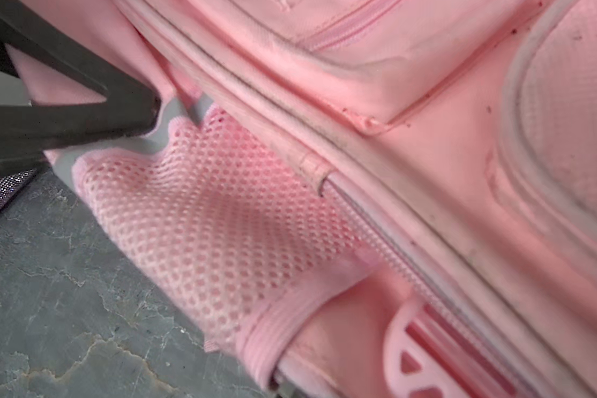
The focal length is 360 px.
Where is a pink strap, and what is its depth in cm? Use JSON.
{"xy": [275, 323], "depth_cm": 7.8}
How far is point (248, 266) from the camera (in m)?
0.086
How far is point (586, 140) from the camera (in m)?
0.093
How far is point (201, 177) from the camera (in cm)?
10.8
